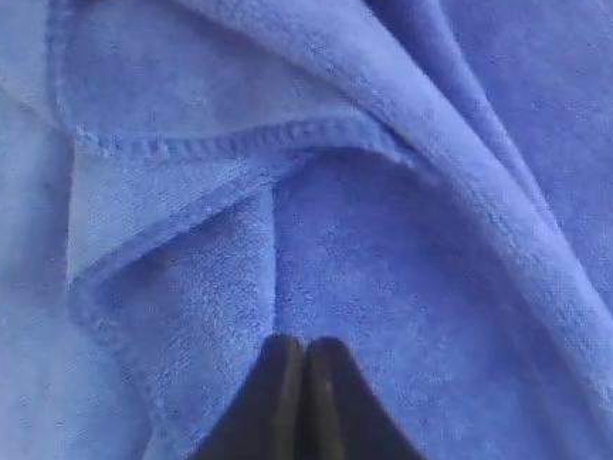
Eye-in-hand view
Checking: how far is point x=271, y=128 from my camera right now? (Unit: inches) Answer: 6.8 inches.
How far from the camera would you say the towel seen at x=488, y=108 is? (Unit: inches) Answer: 7.0 inches.
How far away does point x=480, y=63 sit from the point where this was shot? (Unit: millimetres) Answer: 178 millimetres.
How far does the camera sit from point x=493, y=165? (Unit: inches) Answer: 6.5 inches.
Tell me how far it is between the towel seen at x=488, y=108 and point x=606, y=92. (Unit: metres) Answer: 0.028 metres.
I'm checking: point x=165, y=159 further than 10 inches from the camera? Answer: No.
